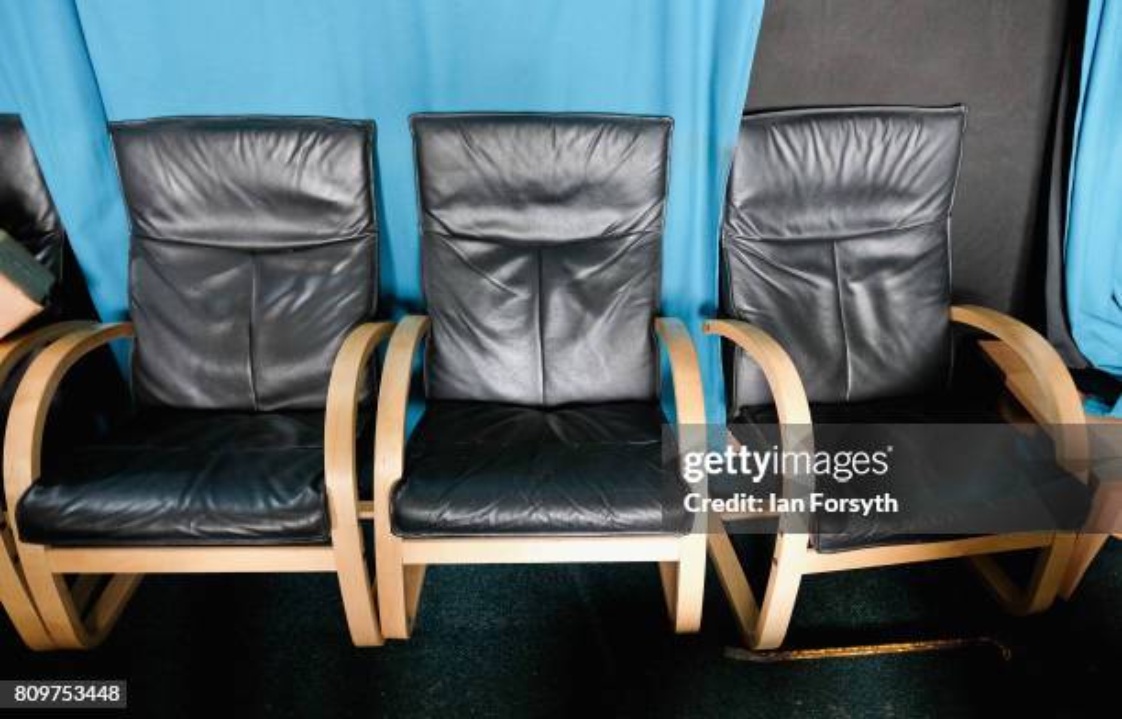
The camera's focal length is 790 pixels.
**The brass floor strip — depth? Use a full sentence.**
The brass floor strip has a depth from the camera of 1.31 m.

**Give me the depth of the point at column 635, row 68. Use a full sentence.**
The range from the camera to the point at column 635, row 68 is 1.46 m.

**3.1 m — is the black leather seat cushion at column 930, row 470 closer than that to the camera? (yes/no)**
Yes.

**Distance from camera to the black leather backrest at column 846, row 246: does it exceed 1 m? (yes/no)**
Yes.

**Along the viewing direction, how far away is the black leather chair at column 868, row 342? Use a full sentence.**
Judging by eye, the black leather chair at column 868, row 342 is 1.51 m from the camera.

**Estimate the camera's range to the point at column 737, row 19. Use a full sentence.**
Relative to the camera, the point at column 737, row 19 sits at a depth of 1.37 m.

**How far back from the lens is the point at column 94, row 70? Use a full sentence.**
Along the camera's viewing axis, the point at column 94, row 70 is 1.43 m out.

